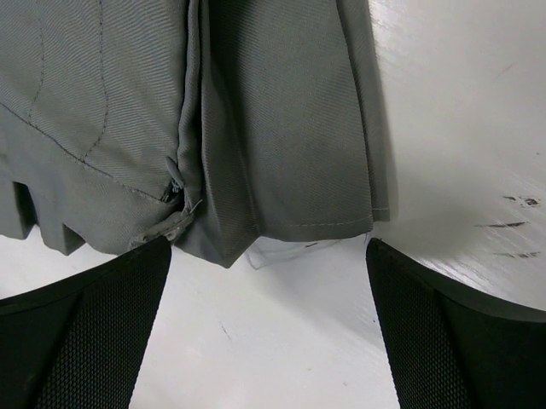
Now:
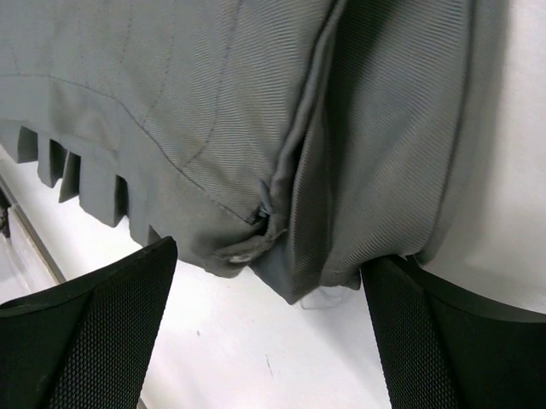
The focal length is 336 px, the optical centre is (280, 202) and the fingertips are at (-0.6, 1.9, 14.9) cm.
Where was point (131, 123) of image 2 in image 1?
[15, 120]
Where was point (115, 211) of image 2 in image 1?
[22, 222]
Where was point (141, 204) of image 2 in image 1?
[48, 206]
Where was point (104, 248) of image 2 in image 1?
[21, 265]
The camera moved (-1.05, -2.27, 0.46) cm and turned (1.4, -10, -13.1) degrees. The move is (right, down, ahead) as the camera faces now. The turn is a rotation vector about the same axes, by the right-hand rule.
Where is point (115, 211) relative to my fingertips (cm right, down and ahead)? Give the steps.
Same point in image 1: (22, 222)
Lens distortion: small
Without the rotation = (22, 222) rotated by (-1.4, 10, 13.1) degrees = (106, 181)
Shift in y = 181 − 211 = -30 px
Pixels from centre = 181 − 202 = -21 px
Depth = (focal length × move down − pixels from centre × move ahead) ÷ shift = (336 × (-2.27) − (-21) × 0.46) ÷ (-30) = (-762.72 − (-9.66)) ÷ (-30) = -753.06 ÷ (-30) = 25.1 cm
Right of the camera = (x − centre x) × depth ÷ focal length = (115 − 280) × 25.1 ÷ 336 = -12.3 cm
Down from the camera = (y − centre y) × depth ÷ focal length = (211 − 202) × 25.1 ÷ 336 = 0.7 cm
From the fingertips = (right, down, depth) − fingertips = (-12.3, 0.7, 25.1) − (-0.6, 1.9, 14.9) = (-11.7, -1.2, 10.2) cm
Is that point where the fingertips would close? no
